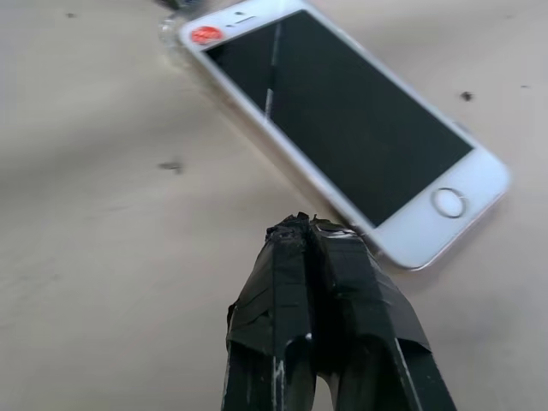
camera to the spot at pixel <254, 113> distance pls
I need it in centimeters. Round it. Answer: 13 cm.
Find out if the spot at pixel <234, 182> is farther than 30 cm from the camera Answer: No.
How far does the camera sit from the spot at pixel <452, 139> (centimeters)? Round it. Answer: 13 cm.
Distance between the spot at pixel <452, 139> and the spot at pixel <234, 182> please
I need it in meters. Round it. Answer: 0.08 m.
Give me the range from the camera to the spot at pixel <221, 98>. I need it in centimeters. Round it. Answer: 14 cm.
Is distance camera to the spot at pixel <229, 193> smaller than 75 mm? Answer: No.
